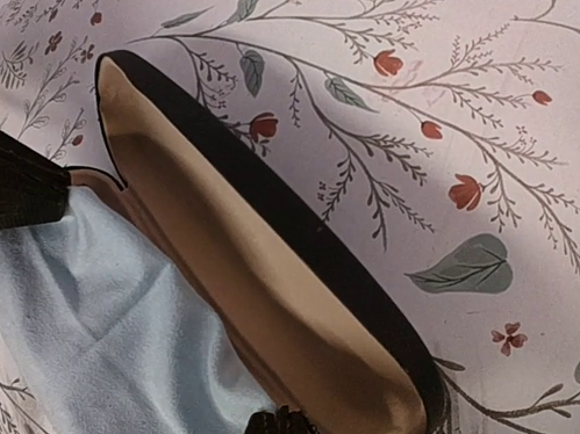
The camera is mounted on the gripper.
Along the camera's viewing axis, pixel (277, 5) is 0.16 meters out.
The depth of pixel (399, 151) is 0.13 meters.
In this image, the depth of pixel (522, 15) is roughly 0.12 meters.
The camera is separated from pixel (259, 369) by 0.12 meters.
